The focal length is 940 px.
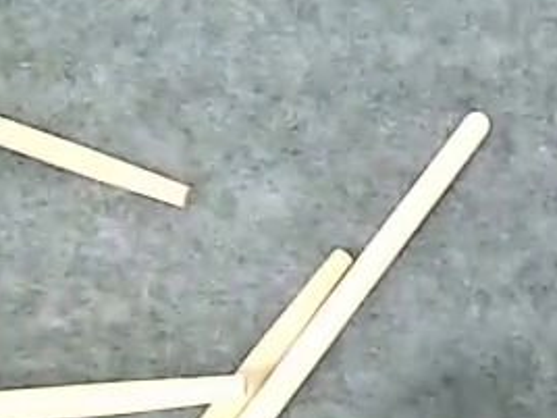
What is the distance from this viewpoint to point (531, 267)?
0.180 metres

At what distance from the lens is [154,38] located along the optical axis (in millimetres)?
209

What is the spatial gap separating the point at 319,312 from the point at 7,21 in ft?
0.311

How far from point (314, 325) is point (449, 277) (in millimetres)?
28

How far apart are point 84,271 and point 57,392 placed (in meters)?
0.025

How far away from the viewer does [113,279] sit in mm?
187

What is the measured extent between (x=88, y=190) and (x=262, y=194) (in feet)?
0.114

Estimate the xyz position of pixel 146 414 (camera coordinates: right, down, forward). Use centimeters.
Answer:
(-2.4, 3.8, 17.5)

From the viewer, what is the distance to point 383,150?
0.634 feet

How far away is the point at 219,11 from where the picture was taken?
211 mm

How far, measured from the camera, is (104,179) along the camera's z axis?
0.194m

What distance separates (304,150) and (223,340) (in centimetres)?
4.3

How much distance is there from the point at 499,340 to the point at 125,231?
0.076m

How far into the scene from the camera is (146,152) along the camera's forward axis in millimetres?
198

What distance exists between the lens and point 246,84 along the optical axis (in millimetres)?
203

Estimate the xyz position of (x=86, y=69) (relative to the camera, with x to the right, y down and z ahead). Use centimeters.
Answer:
(-4.0, -2.9, 20.8)

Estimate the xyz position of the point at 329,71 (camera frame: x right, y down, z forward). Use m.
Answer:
(0.011, -0.029, 0.202)

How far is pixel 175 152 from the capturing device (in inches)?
7.77
